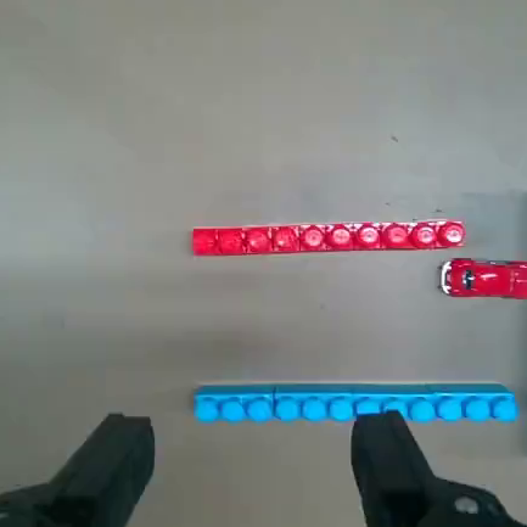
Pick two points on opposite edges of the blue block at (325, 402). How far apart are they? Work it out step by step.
Real size: about 37.5 cm
Endpoints: (195, 402), (515, 402)
Apparent size = 515 - 195 = 320 px
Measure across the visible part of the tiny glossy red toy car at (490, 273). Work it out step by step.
Real size: about 4.1 cm
Endpoints: (489, 296), (491, 261)
Apparent size = sqrt((491 - 489)^2 + (296 - 261)^2) = 35 px
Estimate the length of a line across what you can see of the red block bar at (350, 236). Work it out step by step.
Real size: about 30.4 cm
Endpoints: (192, 241), (463, 233)
Apparent size = sqrt((463 - 192)^2 + (241 - 233)^2) = 271 px
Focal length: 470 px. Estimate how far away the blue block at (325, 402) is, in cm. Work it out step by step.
Distance = focal length * real size / apparent size = 470 * 37.5 / 320 = 55.1 cm
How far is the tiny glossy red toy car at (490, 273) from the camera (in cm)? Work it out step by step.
Distance = focal length * real size / apparent size = 470 * 4.1 / 35 = 55.1 cm
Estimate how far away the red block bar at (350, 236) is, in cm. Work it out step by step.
Distance = focal length * real size / apparent size = 470 * 30.4 / 271 = 52.7 cm
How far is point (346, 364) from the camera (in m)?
0.59
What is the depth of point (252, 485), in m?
0.61
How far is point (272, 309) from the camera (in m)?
0.59
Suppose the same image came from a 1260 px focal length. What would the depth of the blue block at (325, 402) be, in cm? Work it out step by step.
Distance = focal length * real size / apparent size = 1260 * 37.5 / 320 = 147.7 cm
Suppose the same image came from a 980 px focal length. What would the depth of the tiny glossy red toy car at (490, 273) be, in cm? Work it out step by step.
Distance = focal length * real size / apparent size = 980 * 4.1 / 35 = 114.8 cm
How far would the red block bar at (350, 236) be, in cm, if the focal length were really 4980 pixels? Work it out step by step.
Distance = focal length * real size / apparent size = 4980 * 30.4 / 271 = 558.6 cm
